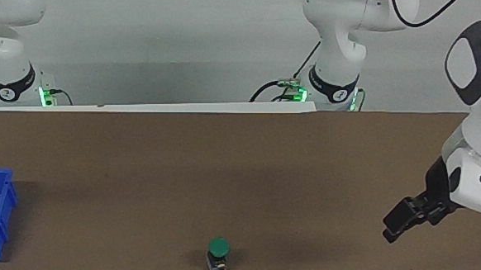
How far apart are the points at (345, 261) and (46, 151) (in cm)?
69.1
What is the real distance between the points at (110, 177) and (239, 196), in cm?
28.5
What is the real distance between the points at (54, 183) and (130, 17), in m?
0.877
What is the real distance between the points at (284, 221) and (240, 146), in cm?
22.3
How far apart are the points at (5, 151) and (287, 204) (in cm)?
64.2
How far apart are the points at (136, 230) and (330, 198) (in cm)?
42.3
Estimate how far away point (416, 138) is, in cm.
120.2
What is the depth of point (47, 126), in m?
1.207
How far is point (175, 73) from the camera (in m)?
1.938
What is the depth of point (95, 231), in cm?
103.9
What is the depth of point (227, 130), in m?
1.210
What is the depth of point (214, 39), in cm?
182.7
